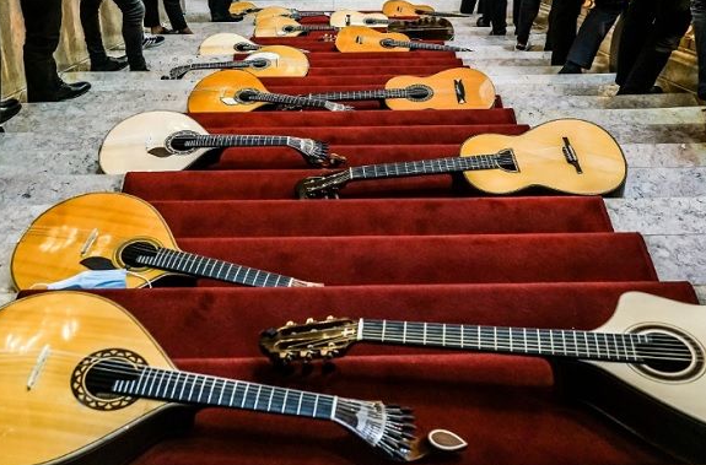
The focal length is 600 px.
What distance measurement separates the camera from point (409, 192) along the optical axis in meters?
2.11

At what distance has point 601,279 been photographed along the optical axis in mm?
1557

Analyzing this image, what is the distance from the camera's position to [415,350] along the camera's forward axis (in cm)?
137

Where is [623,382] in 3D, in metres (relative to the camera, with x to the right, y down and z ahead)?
(0.47, 0.26, 1.04)

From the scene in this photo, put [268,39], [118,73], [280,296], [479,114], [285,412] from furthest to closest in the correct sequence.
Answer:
1. [268,39]
2. [118,73]
3. [479,114]
4. [280,296]
5. [285,412]

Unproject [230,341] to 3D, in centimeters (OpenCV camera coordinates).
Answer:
(-28, 25, 136)

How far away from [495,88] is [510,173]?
1.55 metres

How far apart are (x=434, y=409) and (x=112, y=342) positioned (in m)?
0.61

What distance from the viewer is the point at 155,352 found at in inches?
43.7

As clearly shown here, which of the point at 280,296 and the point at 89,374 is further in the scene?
the point at 280,296

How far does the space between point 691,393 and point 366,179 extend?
3.99ft

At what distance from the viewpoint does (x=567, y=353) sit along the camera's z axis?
1084mm

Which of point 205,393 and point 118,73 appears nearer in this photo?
point 205,393

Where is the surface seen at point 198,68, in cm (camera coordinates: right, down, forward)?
(-97, -103, 379)

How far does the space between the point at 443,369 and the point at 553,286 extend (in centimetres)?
37

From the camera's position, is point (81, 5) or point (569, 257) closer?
point (569, 257)

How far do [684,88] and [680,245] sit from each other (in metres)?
2.22

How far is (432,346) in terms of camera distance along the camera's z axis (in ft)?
3.66

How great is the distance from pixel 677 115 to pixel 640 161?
625 mm

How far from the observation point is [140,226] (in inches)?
63.9

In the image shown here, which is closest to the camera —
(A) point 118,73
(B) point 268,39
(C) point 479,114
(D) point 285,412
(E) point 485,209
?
(D) point 285,412

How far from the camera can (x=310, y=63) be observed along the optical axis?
4.33m

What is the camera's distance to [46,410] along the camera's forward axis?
39.6 inches
